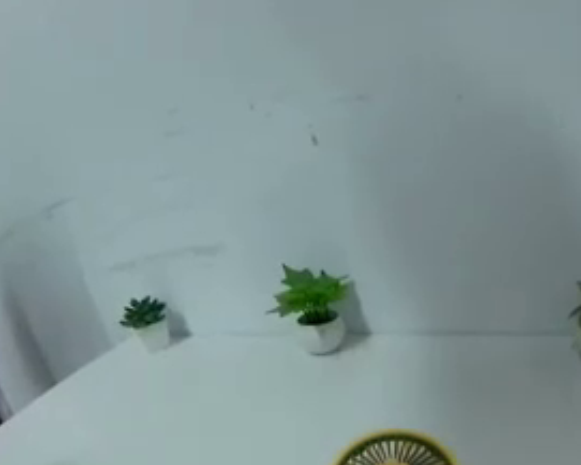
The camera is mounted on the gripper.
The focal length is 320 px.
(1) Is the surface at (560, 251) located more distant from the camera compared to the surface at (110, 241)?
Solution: No
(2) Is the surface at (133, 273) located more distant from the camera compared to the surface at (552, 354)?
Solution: Yes
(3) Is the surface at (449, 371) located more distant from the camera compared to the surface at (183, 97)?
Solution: No
